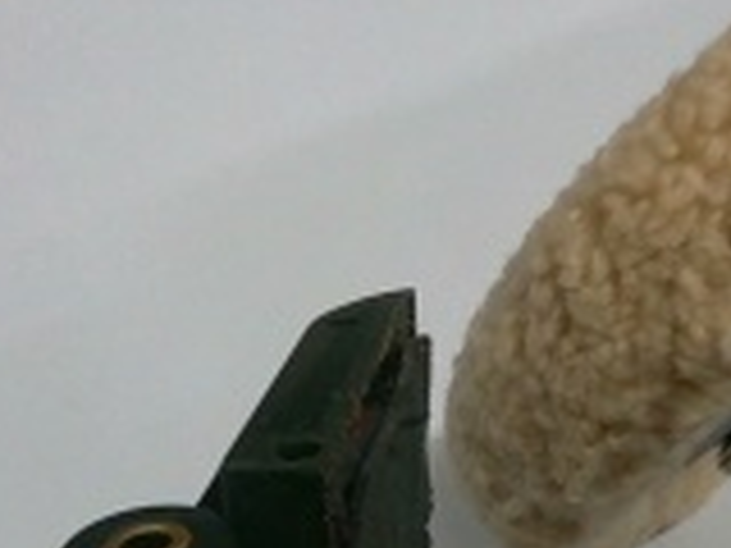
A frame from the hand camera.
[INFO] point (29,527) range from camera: 198 mm
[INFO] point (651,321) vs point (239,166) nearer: point (651,321)
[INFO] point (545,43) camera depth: 307 mm
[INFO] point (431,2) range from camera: 328 mm
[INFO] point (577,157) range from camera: 267 mm
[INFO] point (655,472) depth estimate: 109 mm
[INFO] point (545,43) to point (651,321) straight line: 226 mm
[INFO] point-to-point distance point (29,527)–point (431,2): 206 mm
